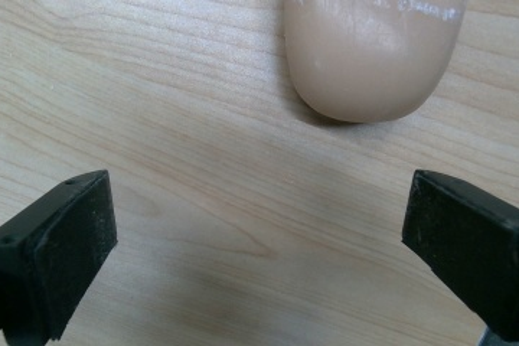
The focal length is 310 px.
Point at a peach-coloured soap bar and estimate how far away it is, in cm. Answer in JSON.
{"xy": [369, 58], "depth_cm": 9.6}
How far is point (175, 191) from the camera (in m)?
0.126
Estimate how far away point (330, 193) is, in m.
0.127
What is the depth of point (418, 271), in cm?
13.3
